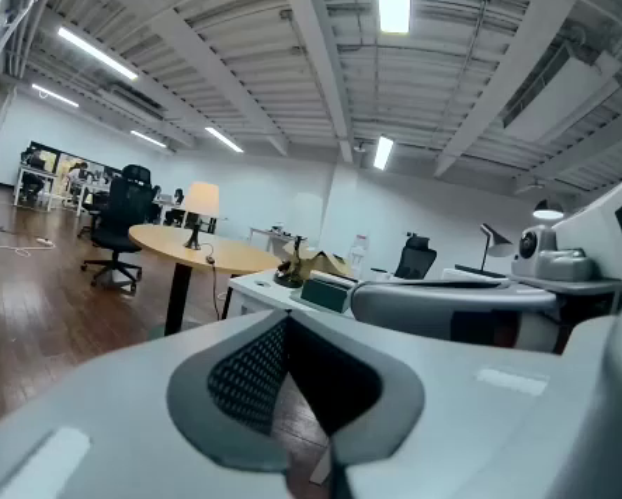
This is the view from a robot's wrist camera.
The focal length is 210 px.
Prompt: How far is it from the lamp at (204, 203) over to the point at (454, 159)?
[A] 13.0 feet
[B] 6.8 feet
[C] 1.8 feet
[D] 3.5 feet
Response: A

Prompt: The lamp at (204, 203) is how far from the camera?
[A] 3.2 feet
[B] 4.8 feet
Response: A

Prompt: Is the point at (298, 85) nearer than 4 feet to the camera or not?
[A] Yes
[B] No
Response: B

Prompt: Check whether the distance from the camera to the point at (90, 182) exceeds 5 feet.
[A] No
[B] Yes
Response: B

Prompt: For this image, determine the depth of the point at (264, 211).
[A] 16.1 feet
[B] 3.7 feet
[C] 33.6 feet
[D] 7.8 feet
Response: A

